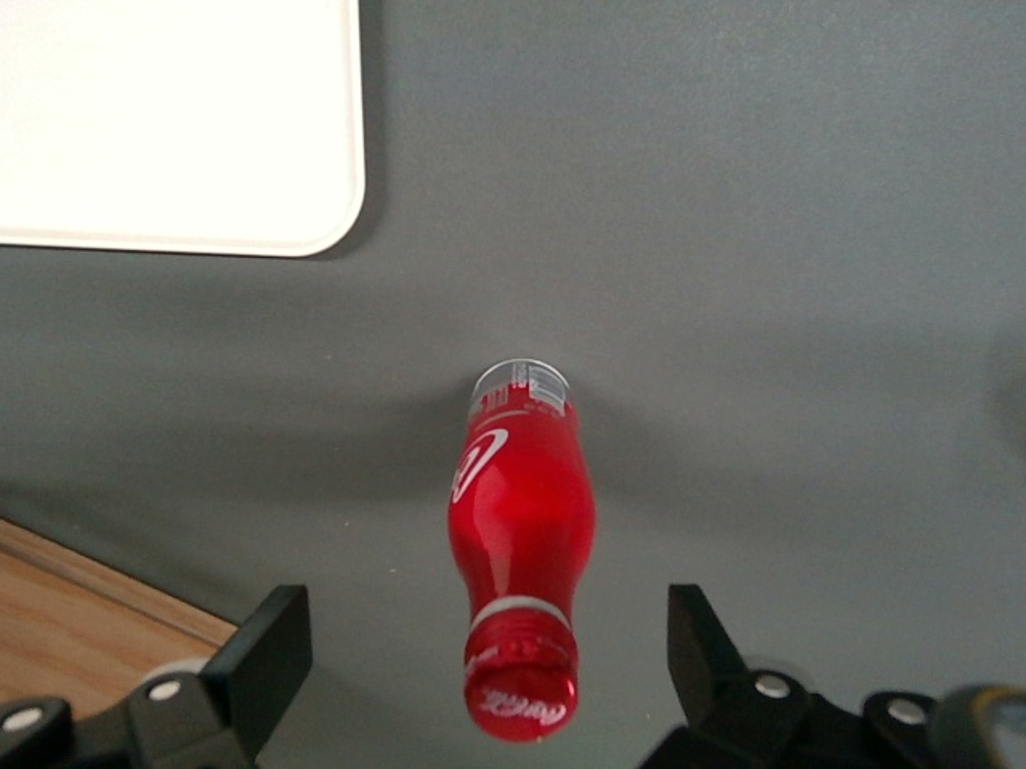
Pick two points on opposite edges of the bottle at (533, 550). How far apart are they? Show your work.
True size ≈ 4.3 cm
Endpoints: (452, 550), (589, 550)
Size in the image = 589 - 452 = 137 px
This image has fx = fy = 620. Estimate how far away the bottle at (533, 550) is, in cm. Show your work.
Depth = focal length · true size / size in the image = 620 · 4.3 / 137 = 19.5 cm
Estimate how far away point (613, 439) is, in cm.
32.3
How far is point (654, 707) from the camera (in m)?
0.388
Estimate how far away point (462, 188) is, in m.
0.279
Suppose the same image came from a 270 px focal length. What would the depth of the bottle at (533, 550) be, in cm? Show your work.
Depth = focal length · true size / size in the image = 270 · 4.3 / 137 = 8.5 cm
